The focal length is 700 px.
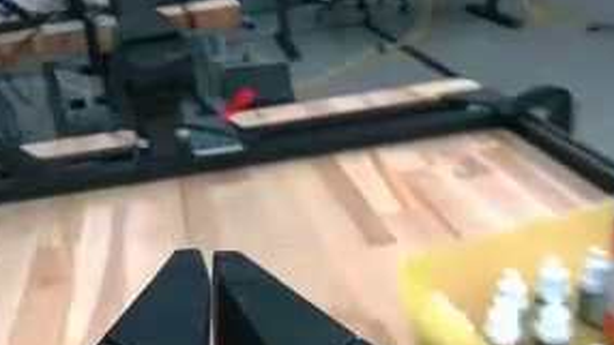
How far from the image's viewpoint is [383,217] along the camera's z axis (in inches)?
24.91

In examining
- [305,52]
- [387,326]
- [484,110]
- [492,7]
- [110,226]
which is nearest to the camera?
[387,326]

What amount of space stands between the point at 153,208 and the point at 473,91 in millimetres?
408

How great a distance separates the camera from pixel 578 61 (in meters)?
4.000

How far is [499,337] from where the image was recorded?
1.390 feet

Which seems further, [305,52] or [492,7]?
[492,7]

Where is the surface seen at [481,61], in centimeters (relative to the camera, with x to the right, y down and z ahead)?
(93.1, -62.0, 417.1)

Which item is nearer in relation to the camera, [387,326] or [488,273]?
[488,273]

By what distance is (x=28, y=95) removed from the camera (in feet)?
6.541

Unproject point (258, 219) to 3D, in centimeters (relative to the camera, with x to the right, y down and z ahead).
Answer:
(-4.6, 4.3, 64.3)

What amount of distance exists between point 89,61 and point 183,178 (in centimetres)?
104.3

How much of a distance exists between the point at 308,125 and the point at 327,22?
4.158 meters

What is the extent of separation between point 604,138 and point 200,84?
100.80 inches

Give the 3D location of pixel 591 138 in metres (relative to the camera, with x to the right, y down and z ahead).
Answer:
(1.066, -0.134, 2.999)

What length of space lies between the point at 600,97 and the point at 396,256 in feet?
10.239

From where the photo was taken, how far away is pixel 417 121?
80.9 centimetres

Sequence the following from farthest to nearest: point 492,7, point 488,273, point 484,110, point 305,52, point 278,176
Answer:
1. point 492,7
2. point 305,52
3. point 484,110
4. point 278,176
5. point 488,273

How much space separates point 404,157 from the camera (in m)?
0.754

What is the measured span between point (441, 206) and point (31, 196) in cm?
41.5

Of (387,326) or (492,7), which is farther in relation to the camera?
(492,7)

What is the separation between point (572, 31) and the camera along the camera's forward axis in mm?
4585

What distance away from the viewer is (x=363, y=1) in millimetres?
4812

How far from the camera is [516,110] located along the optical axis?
2.601ft
